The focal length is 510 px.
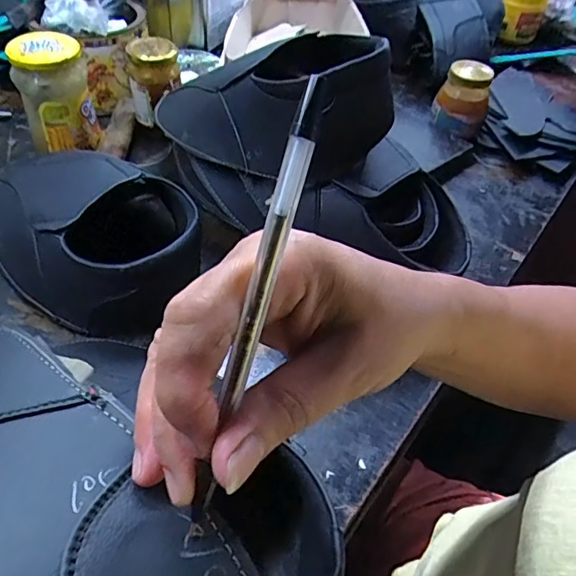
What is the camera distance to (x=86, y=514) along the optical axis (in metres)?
0.163

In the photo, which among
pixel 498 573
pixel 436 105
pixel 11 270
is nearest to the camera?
pixel 498 573

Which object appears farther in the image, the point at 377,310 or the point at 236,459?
the point at 377,310

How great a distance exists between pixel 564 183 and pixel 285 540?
565mm

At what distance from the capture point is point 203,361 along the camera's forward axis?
0.474 feet

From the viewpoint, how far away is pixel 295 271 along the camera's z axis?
16.4 centimetres

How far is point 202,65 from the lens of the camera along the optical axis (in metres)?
0.698

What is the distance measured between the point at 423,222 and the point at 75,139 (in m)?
0.399

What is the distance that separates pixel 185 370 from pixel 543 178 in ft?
2.109

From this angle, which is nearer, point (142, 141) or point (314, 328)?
point (314, 328)

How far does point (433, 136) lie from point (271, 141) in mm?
346

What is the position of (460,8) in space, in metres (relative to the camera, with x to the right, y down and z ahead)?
(0.258, -0.419, 0.766)

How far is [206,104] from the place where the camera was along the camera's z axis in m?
0.474

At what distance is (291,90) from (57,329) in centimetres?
28.7

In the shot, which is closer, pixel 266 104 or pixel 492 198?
pixel 266 104

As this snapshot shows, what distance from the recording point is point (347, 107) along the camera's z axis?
0.396 metres

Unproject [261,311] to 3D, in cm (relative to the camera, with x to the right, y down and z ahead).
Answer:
(-0.8, 0.7, 15.2)

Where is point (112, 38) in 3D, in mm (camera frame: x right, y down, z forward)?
(-215, -305, 625)

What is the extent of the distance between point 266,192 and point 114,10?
0.410 meters

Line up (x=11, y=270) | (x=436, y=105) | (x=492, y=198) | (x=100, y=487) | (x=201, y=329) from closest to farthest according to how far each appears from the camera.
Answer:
(x=201, y=329) < (x=100, y=487) < (x=11, y=270) < (x=492, y=198) < (x=436, y=105)

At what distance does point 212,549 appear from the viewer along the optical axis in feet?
0.552

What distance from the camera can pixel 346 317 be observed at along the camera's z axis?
0.177 m

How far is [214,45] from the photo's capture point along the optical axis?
2.436 ft
